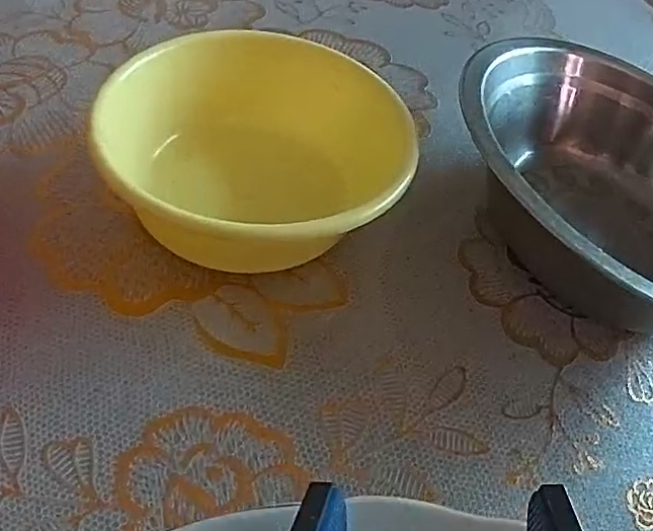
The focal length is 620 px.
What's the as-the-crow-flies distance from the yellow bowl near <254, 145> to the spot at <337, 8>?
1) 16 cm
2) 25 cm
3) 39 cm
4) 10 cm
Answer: 1) 16 cm
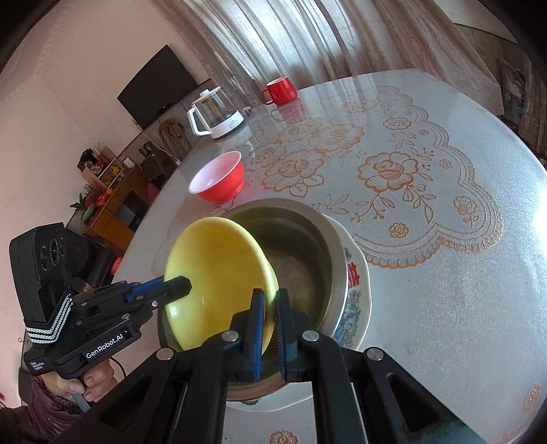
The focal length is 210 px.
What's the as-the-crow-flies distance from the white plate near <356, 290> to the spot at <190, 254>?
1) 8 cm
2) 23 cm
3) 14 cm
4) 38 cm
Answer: 3) 14 cm
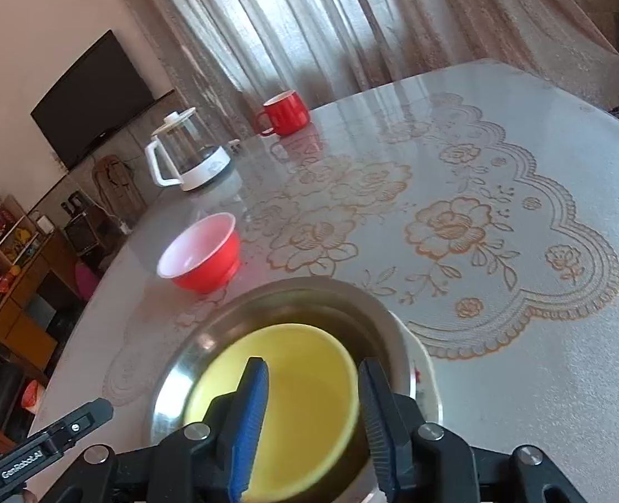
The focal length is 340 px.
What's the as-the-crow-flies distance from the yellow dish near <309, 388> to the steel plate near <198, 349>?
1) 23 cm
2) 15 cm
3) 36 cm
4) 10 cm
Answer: 4) 10 cm
